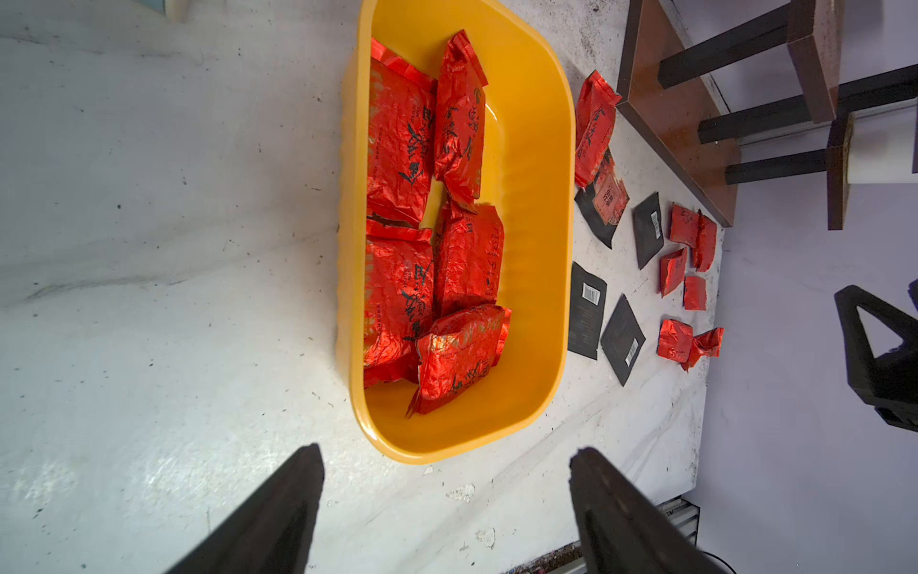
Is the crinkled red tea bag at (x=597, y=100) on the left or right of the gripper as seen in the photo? right
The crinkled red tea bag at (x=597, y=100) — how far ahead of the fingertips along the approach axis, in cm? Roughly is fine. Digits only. 29
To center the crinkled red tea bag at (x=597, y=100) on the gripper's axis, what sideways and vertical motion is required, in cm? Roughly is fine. 14 right; 9 up
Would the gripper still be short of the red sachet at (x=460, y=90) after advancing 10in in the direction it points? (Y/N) N
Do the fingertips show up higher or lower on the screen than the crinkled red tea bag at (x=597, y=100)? lower
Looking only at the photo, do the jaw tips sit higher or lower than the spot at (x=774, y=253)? lower
